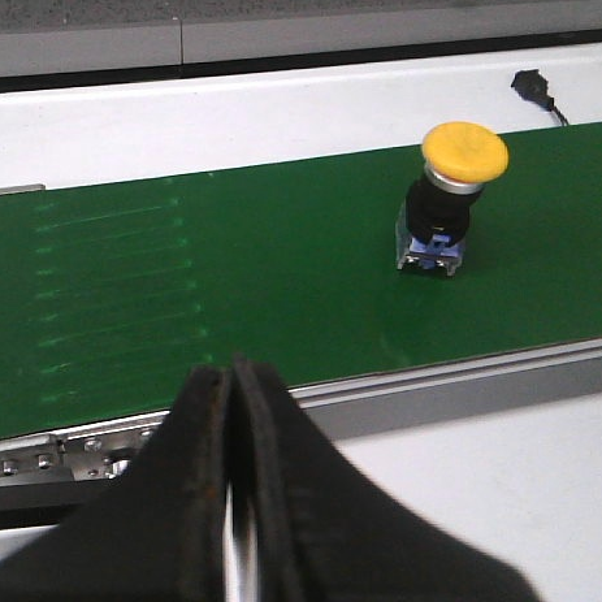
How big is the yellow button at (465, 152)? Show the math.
Physical size ≈ 3.5 cm
Endpoints: (423, 152), (507, 152)
Size in pixels = 507 - 423 = 84 px
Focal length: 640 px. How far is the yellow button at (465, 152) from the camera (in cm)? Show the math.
Depth = focal length * physical size / size in pixels = 640 * 3.5 / 84 = 26.7 cm
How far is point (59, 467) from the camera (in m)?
0.29
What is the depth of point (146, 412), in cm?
28.6
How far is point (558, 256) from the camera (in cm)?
34.6
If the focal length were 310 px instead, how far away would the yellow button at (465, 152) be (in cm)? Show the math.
Depth = focal length * physical size / size in pixels = 310 * 3.5 / 84 = 12.9 cm
